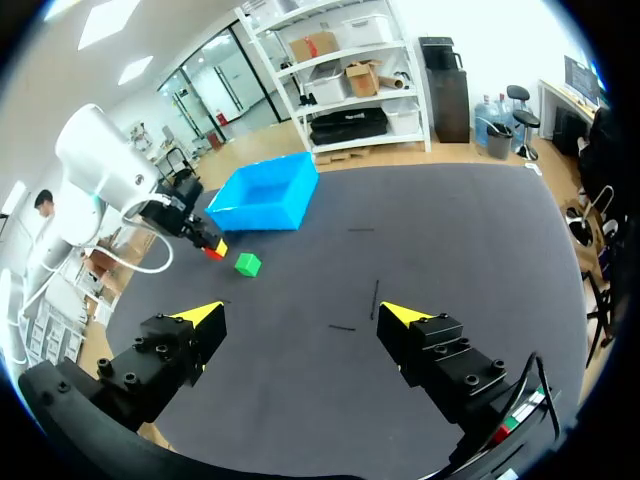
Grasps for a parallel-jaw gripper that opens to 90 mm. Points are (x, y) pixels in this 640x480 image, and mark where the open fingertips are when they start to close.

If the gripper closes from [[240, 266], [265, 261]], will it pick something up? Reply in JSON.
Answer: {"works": true}

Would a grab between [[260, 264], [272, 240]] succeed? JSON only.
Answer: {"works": false, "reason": "finger_hits_object"}

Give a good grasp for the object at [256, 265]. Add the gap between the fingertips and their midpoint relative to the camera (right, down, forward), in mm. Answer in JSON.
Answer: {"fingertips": [[246, 280], [258, 255]], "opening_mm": 53, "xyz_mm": [-100, 63, 371]}

